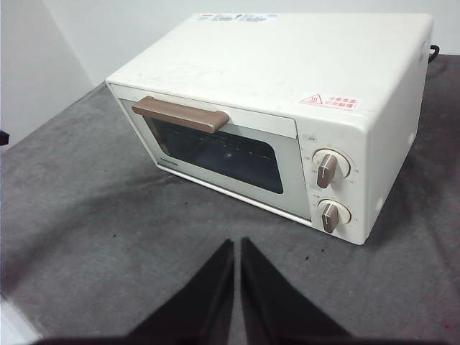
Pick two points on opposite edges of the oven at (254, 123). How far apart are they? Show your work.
Physical span ≈ 26.6 cm
Endpoints: (227, 194), (297, 14)
Span in the image = √((297 − 227)² + (194 − 14)²) = 193 px
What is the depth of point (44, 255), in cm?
52.7
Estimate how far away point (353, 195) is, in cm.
31.9
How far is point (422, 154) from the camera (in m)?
0.478
